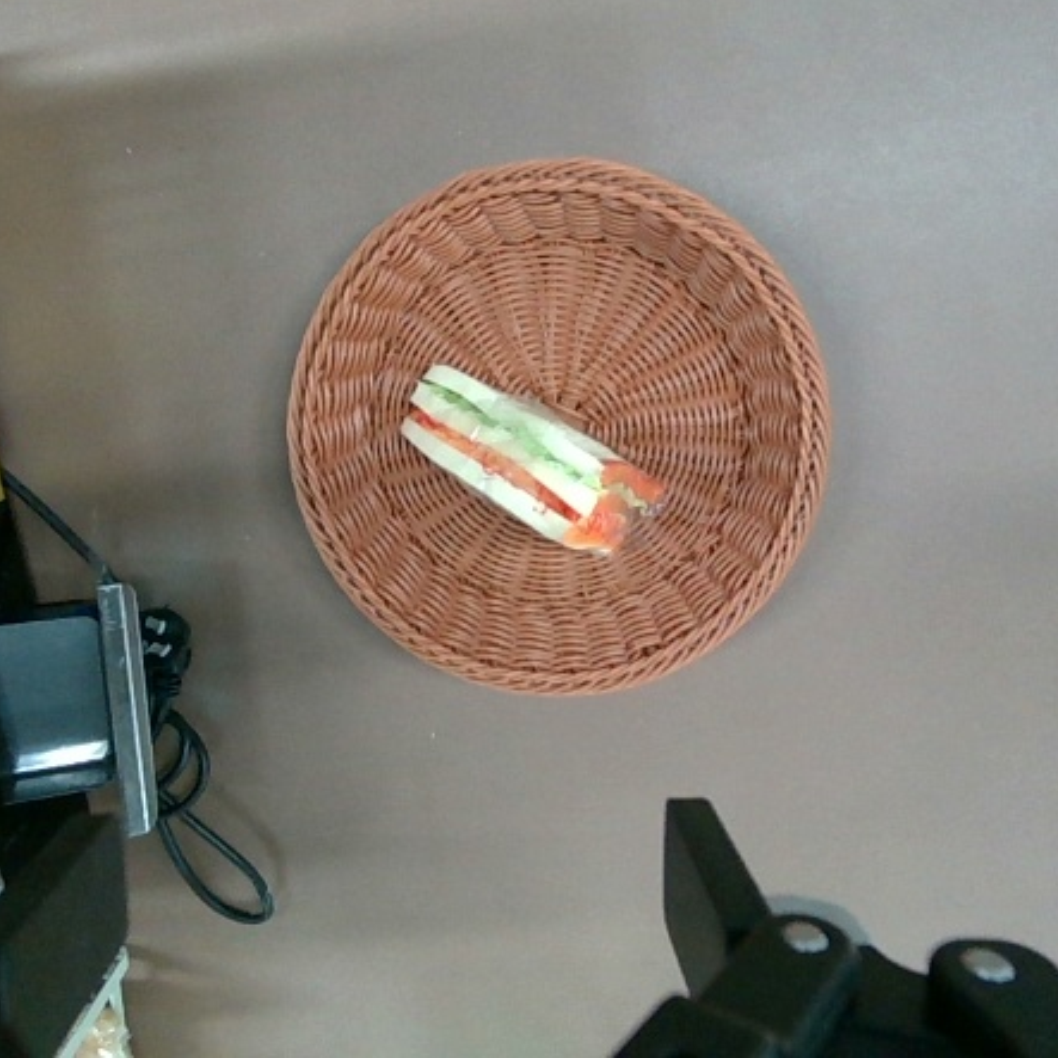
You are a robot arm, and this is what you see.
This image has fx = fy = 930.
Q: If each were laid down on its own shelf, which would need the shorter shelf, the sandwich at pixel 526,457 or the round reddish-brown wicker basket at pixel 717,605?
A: the sandwich
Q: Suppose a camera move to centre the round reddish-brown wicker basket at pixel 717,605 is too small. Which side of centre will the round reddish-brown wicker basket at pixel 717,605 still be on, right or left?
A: right
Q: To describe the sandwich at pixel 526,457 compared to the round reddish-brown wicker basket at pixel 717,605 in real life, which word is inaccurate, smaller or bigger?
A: bigger
